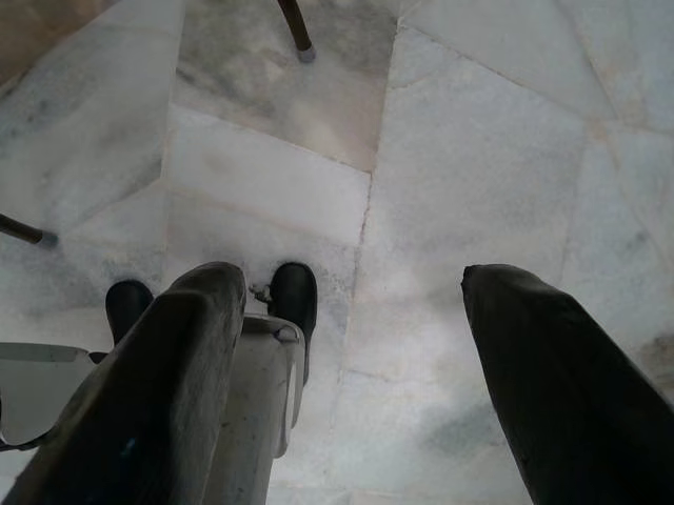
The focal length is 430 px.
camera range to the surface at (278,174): 0.628 metres
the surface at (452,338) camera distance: 0.653 metres
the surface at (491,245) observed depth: 0.649 metres
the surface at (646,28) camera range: 0.648 metres
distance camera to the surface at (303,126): 0.626 metres
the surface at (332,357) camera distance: 0.645 metres
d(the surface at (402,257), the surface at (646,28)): 0.514 metres
